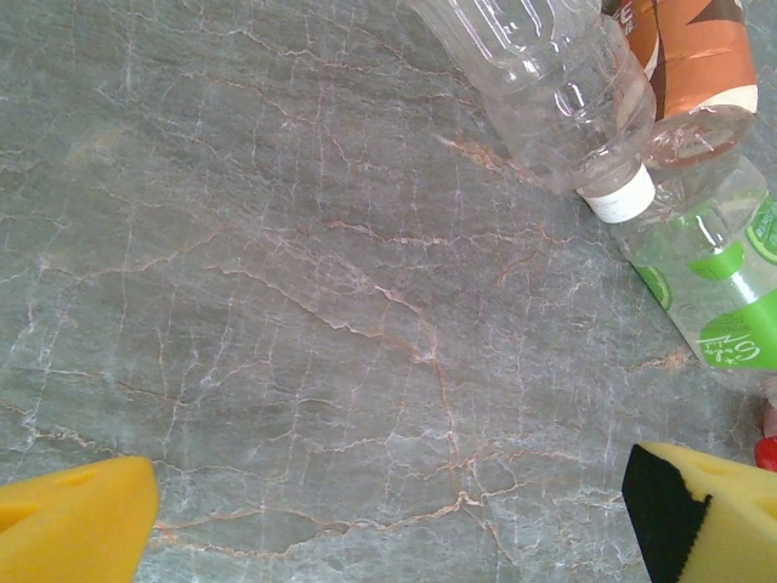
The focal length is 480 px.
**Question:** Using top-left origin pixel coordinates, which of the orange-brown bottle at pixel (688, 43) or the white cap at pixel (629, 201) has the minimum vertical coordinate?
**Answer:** the orange-brown bottle

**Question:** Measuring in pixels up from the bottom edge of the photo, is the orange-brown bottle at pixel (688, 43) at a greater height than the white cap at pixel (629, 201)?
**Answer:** yes

